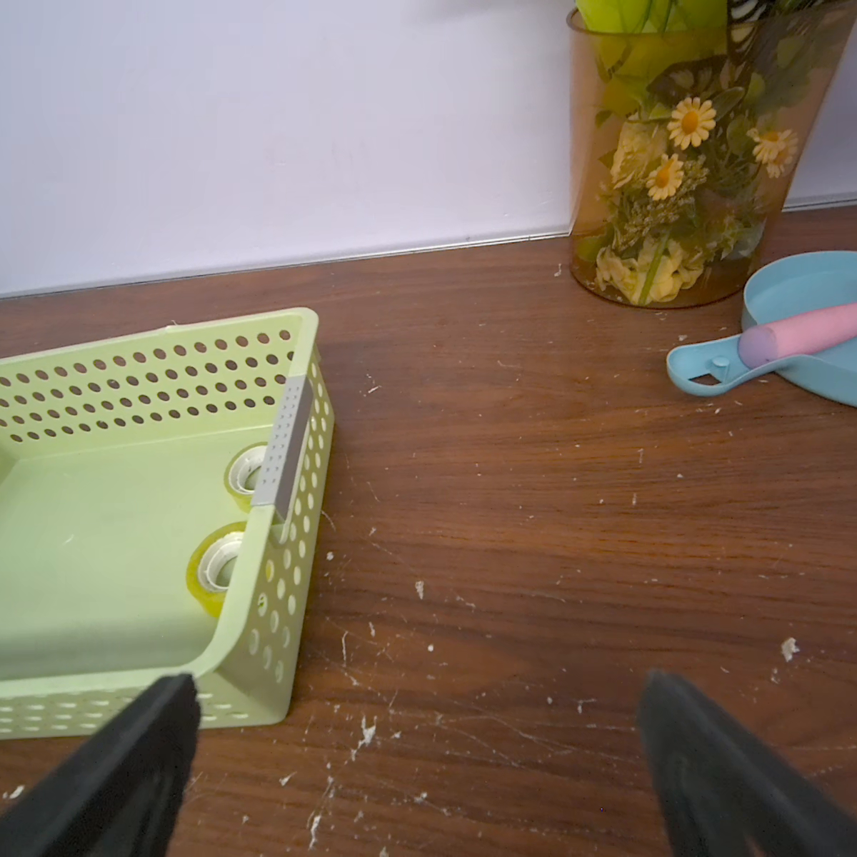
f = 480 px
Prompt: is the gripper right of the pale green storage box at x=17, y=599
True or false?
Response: True

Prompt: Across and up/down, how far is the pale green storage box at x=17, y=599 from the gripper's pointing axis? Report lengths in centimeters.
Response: 25.1 left and 13.8 down

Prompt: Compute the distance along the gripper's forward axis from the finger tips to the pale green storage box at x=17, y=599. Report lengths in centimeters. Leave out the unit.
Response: 16.5

